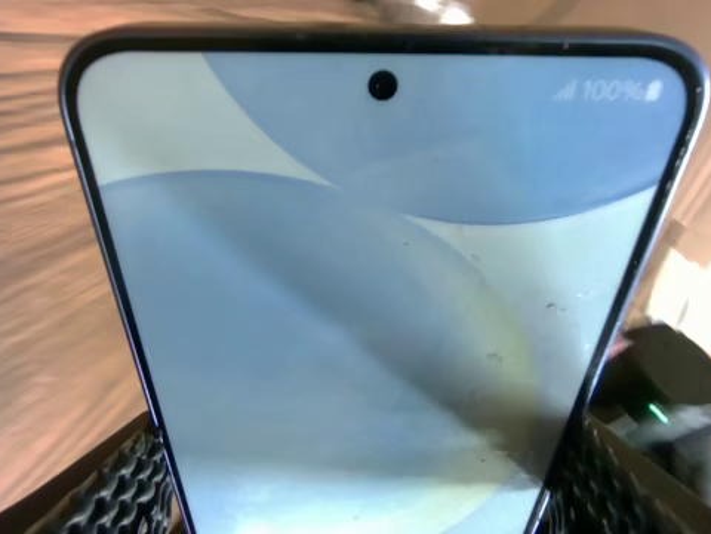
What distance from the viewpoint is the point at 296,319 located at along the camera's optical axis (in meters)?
0.072

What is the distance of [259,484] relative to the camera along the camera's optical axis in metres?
0.093

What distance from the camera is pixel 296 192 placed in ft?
0.201

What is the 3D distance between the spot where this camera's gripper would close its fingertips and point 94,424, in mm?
186

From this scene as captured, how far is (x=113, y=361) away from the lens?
8.80 inches

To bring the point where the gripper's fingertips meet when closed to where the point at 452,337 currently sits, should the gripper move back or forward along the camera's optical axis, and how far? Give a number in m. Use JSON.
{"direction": "back", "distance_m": 0.020}

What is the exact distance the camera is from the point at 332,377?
0.078 metres

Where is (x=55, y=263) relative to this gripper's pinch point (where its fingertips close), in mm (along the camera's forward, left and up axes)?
(76, 105, 35)

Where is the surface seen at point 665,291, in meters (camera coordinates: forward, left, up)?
(0.898, -0.575, -0.045)

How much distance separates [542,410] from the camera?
0.276 ft

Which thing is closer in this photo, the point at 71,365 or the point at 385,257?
the point at 385,257

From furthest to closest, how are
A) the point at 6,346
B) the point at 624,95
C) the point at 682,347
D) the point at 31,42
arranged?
the point at 682,347 → the point at 6,346 → the point at 31,42 → the point at 624,95

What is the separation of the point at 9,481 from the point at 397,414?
0.189 meters

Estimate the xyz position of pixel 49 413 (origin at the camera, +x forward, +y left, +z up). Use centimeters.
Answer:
(19.5, 12.7, -6.1)

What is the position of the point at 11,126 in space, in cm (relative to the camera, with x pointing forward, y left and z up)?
(13.7, 10.1, 4.1)

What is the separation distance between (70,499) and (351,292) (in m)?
0.045

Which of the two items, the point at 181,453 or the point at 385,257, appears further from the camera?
the point at 181,453

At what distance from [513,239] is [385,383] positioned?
3.1 centimetres

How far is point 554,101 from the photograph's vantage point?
0.057m

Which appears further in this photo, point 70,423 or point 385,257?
point 70,423

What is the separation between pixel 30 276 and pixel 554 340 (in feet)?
0.550

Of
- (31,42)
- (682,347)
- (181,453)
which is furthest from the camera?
(682,347)

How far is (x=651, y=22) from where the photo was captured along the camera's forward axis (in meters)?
0.724

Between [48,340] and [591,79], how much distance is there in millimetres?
198

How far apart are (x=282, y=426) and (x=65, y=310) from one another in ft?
0.464

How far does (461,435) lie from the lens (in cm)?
8.7

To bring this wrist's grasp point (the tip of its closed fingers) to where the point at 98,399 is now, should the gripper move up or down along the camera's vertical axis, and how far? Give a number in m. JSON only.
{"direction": "down", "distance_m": 0.029}
